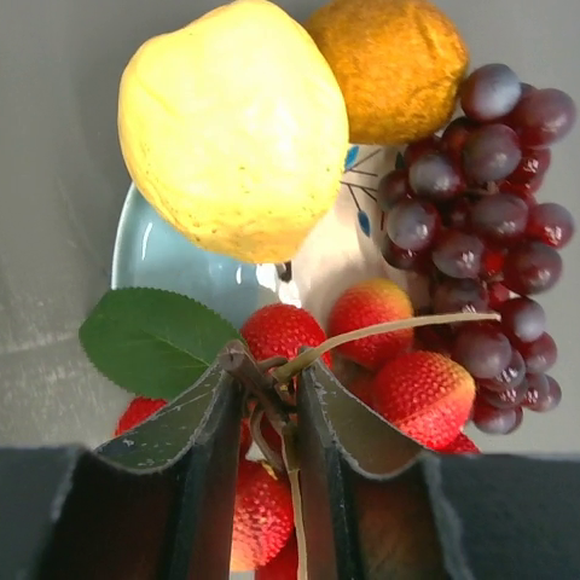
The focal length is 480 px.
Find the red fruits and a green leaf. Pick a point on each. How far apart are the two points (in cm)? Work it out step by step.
Red fruits: at (421, 393), depth ≈ 17.4 cm
Green leaf: at (149, 338), depth ≈ 17.7 cm
Gap in the image plane ≈ 10.3 cm
Depth gap = 17.7 - 17.4 = 0.3 cm
Total distance = √(gap in the image plane² + depth gap²) = √(10.3² + 0.3²) = 10.3 cm
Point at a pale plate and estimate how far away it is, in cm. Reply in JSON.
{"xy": [155, 260], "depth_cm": 19.3}
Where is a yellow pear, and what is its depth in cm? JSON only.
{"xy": [233, 126], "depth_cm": 12.7}
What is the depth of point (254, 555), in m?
0.161
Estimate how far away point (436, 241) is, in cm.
18.4
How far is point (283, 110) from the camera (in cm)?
13.0
